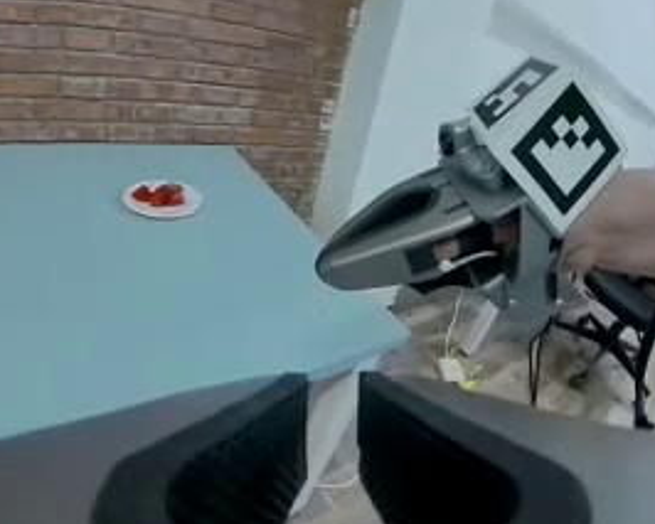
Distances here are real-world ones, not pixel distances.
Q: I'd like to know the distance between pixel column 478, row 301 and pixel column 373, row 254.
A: 77.2 inches
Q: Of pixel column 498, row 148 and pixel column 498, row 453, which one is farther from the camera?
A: Pixel column 498, row 148
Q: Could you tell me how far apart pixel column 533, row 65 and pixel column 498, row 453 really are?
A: 8.2 inches
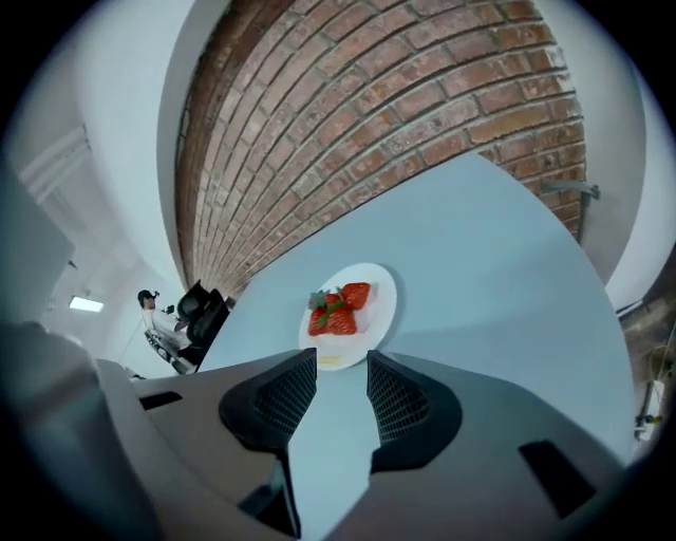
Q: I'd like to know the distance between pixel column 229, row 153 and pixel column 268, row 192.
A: 7.9 inches
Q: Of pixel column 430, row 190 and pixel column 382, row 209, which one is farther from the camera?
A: Pixel column 382, row 209
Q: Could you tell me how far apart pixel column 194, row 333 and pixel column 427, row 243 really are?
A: 50.0 inches
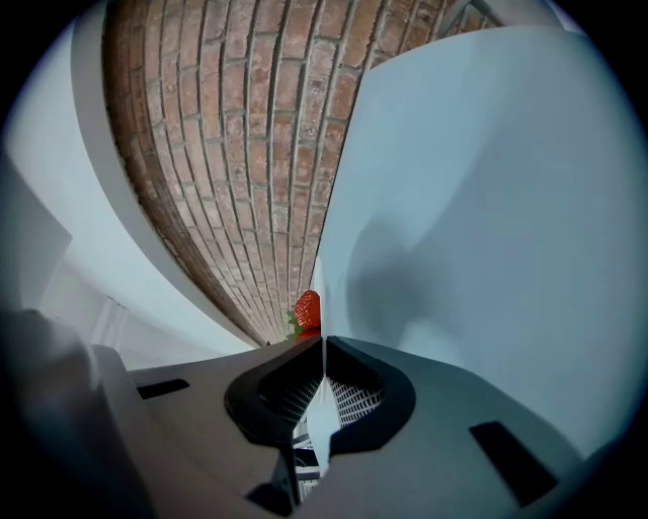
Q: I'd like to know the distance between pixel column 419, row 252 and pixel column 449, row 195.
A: 1.9 inches
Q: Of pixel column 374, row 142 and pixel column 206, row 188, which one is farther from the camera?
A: Pixel column 206, row 188
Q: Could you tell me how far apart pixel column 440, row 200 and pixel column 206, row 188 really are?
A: 21.2 inches
